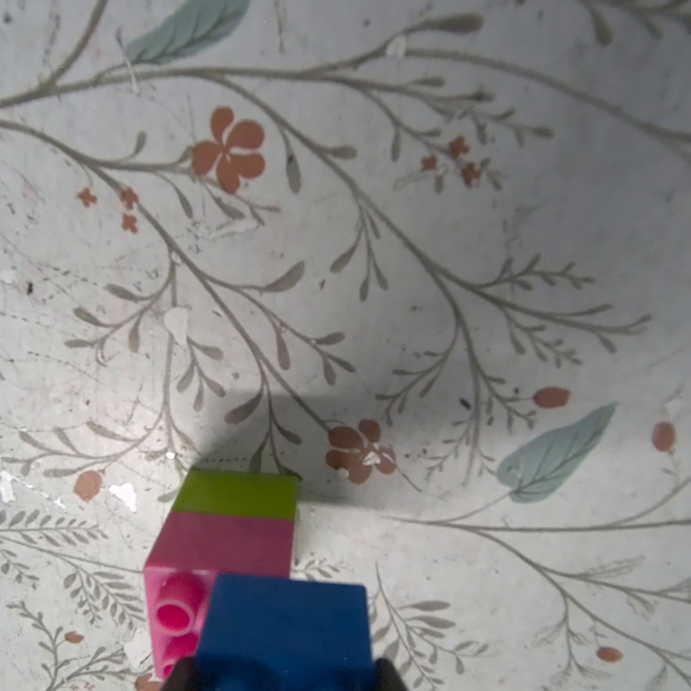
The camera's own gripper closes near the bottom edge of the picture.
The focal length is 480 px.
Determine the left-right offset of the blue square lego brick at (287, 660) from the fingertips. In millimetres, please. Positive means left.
1

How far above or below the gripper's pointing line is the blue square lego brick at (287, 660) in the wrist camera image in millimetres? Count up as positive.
14

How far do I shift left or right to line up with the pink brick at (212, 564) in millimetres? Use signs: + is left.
19

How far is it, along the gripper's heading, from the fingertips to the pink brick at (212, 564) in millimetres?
20

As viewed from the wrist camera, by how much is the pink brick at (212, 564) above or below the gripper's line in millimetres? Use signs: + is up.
10

